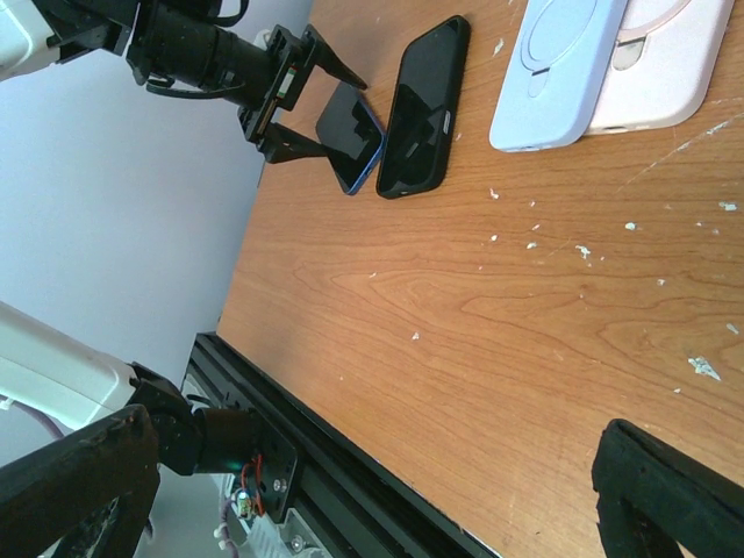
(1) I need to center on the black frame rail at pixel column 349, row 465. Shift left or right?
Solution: From what I can see, left.
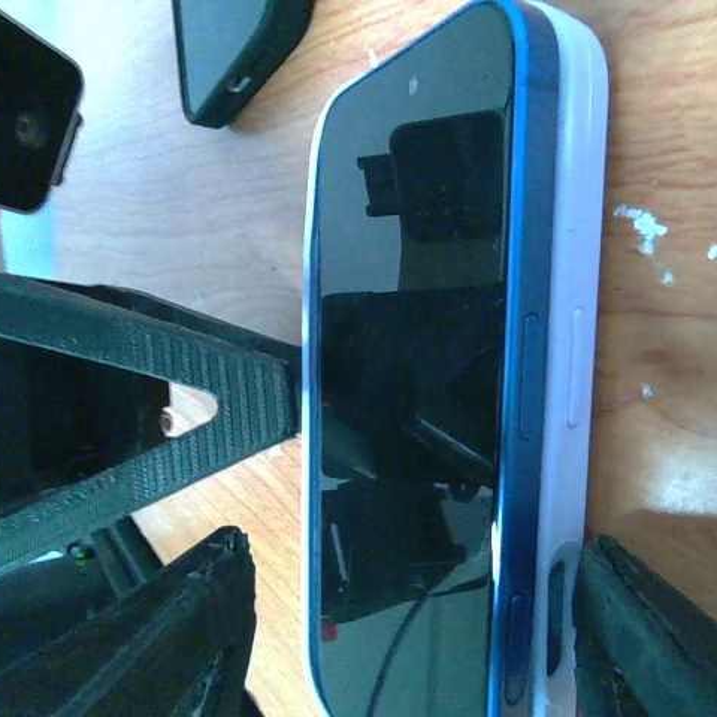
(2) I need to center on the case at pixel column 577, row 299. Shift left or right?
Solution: From what I can see, right.
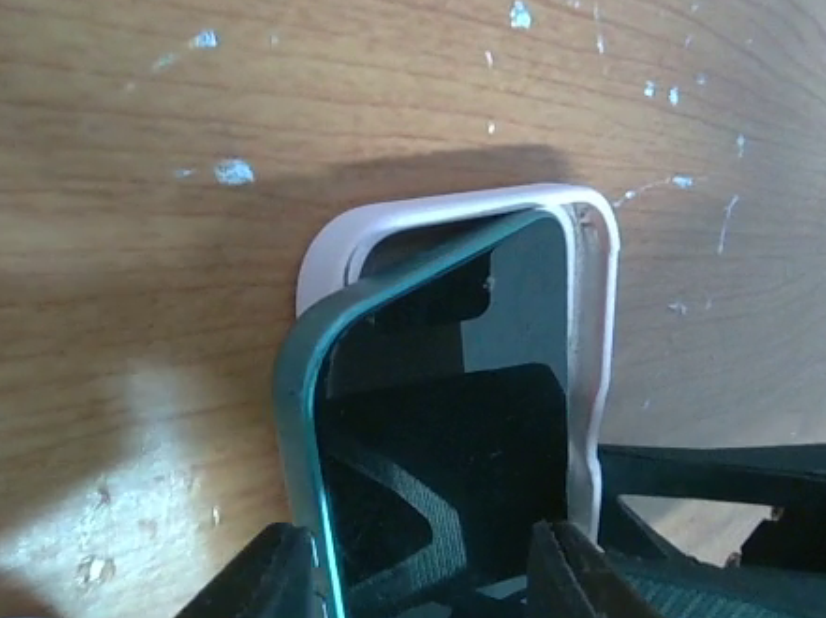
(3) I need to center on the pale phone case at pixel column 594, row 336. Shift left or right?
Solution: From what I can see, right.
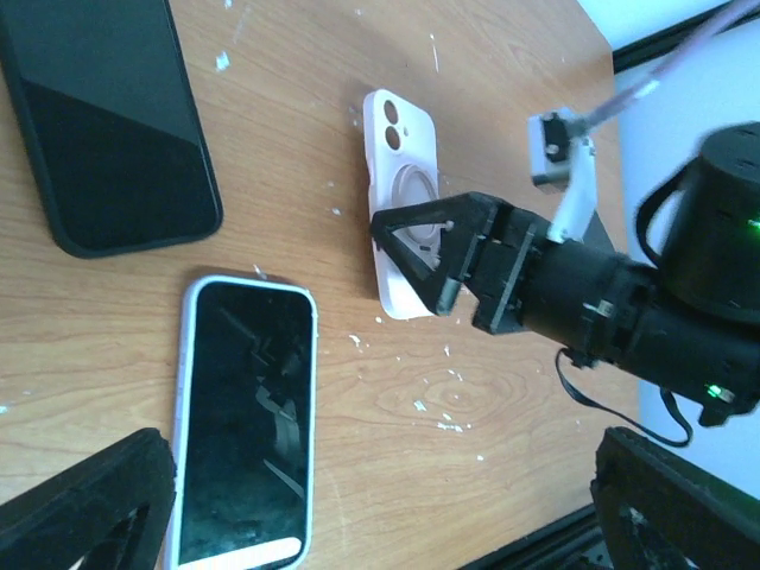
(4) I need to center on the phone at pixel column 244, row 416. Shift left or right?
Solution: From what I can see, left.
